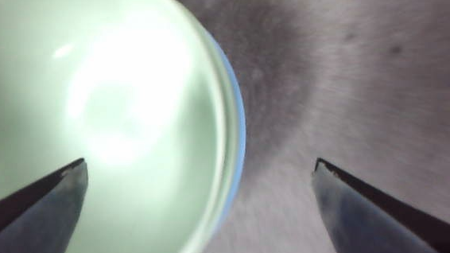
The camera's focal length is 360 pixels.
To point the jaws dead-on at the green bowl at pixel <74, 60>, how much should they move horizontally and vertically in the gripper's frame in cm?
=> Left by 7.2 centimeters; up by 1.9 centimeters
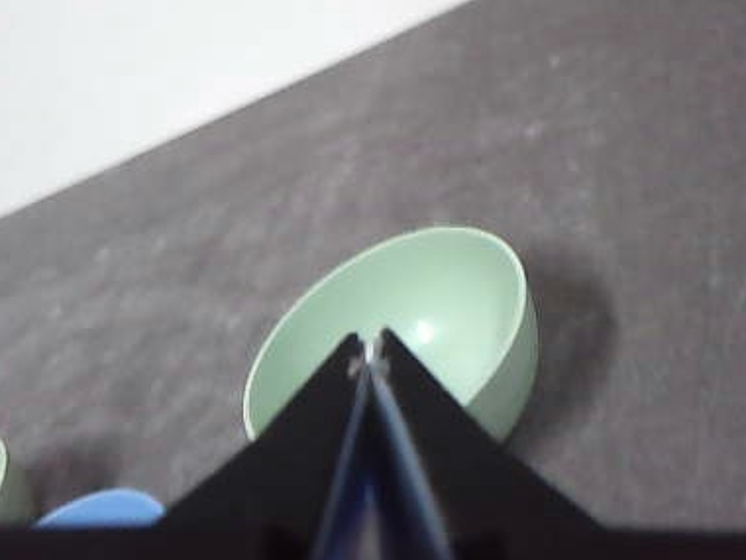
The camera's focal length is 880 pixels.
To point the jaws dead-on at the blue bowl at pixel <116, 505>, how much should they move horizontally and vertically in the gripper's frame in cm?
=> Left by 11.1 centimeters; down by 20.0 centimeters
